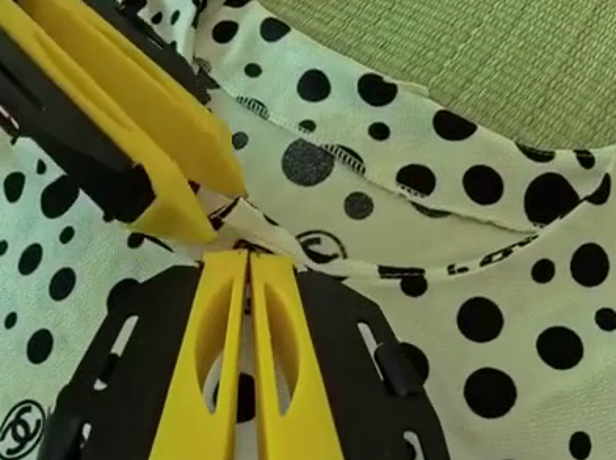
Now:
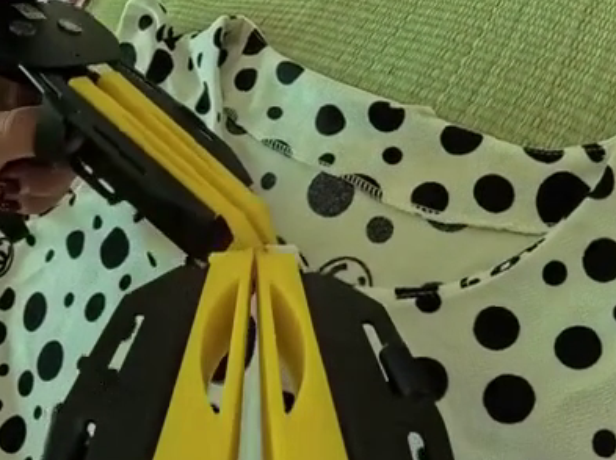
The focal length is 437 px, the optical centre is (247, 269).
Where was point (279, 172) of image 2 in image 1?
[252, 133]
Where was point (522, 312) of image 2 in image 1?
[507, 306]
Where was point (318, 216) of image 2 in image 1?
[293, 184]
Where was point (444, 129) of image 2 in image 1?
[437, 112]
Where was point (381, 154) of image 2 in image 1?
[367, 128]
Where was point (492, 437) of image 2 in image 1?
[470, 430]
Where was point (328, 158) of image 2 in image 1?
[308, 125]
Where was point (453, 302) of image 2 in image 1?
[438, 289]
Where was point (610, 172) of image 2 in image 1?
[608, 181]
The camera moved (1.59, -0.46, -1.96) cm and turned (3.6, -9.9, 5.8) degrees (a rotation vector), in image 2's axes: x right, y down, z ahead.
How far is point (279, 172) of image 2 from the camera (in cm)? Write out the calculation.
In image 1: (252, 133)
Lens distortion: small
Corrected for the turn = (252, 133) rotated by (-3.6, 9.9, -5.8) degrees = (315, 157)
Parallax in x = 315 - 279 = 36 px
Pixels from centre = 315 - 247 = 68 px
Depth = (focal length · move right - pixels from centre · move ahead) / parallax = (437 · 1.59 - 68 · (-1.96)) / 36 = (694.83 - (-133.28)) / 36 = 828.11 / 36 = 23.0 cm
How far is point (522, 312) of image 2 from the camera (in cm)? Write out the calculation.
In image 1: (507, 306)
Lens distortion: too large to triangulate
Depth by eye ≈ 14.3 cm
